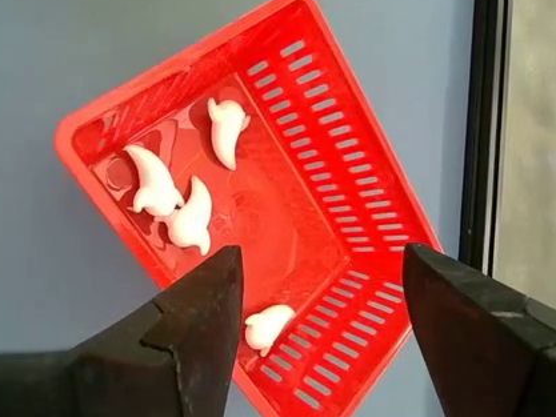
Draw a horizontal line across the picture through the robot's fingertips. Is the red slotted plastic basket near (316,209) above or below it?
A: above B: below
A: above
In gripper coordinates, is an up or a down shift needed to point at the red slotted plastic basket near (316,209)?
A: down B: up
A: down
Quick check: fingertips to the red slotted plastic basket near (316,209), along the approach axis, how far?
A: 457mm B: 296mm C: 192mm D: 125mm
D: 125mm
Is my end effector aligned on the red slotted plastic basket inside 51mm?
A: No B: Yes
B: Yes
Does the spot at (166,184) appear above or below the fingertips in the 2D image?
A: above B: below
A: above
